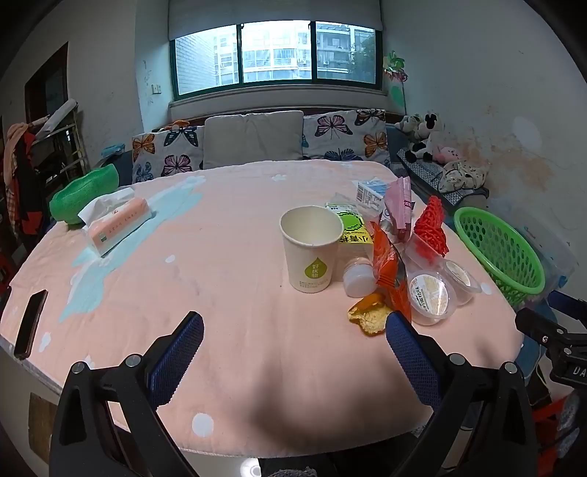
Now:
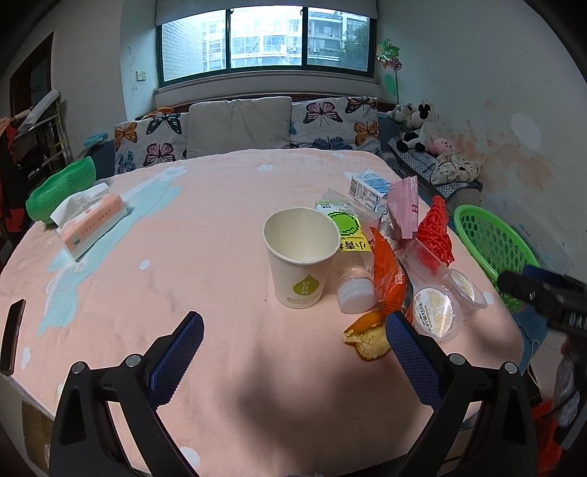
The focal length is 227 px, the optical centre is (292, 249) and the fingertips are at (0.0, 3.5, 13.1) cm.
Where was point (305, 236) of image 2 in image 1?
[314, 226]
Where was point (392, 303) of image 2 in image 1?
[386, 277]
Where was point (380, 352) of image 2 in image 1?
[381, 327]
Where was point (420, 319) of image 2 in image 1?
[417, 300]
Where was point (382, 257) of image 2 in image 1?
[379, 244]
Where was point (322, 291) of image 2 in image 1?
[330, 277]
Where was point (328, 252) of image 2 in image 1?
[333, 237]
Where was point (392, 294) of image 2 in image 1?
[385, 269]
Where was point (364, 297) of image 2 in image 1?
[365, 280]
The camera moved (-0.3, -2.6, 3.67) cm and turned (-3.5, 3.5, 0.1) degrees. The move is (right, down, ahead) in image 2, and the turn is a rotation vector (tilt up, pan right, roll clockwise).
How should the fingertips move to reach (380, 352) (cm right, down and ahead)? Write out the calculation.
Match in image 1: (381, 327)
Lens distortion: too large to triangulate
Estimated depth ≈ 17.3 cm
Right of the camera ≈ 7.7 cm
Down from the camera ≈ 9.0 cm
From the fingertips = (right, down, depth) − fingertips = (7.7, 9.0, 17.3) − (0.0, 3.5, 13.1) = (7.7, 5.5, 4.2) cm
If I closed now, would that point be between the fingertips? no
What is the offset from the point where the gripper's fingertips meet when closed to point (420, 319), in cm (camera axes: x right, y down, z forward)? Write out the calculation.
Match in image 1: (417, 300)
Lens distortion: too large to triangulate
Estimated depth ≈ 18.7 cm
Right of the camera ≈ 12.4 cm
Down from the camera ≈ 6.7 cm
From the fingertips = (right, down, depth) − fingertips = (12.4, 6.7, 18.7) − (0.0, 3.5, 13.1) = (12.4, 3.2, 5.6) cm
If I closed now, would that point be between the fingertips? no
